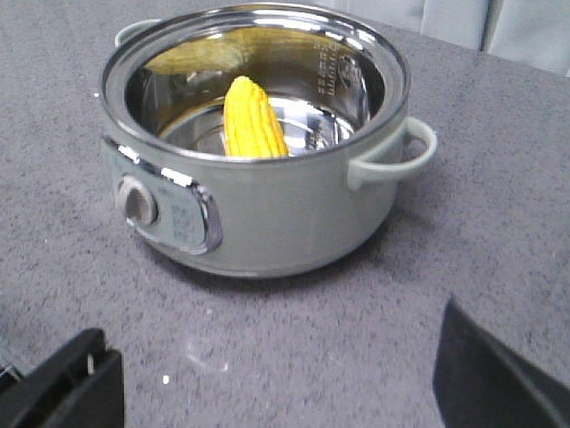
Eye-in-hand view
1. I'm trying to tell which is farther from the camera, the surface at [107, 416] or the surface at [284, 262].
The surface at [284, 262].
2. Q: distance between the surface at [43, 80] and the surface at [261, 395]?
Roughly 501 mm.
3. how much further is the surface at [400, 272] than the surface at [309, 155] from the cam
Roughly 106 mm farther from the camera.
4. Which of the surface at [43, 80] and the surface at [468, 244] is the camera farther from?
My answer is the surface at [43, 80].
5. From this vantage point, how far off is the surface at [261, 395]?
Looks like 379 mm.
6. Q: distance between the surface at [468, 244] and the surface at [107, 416]?
Around 424 mm, point to point.
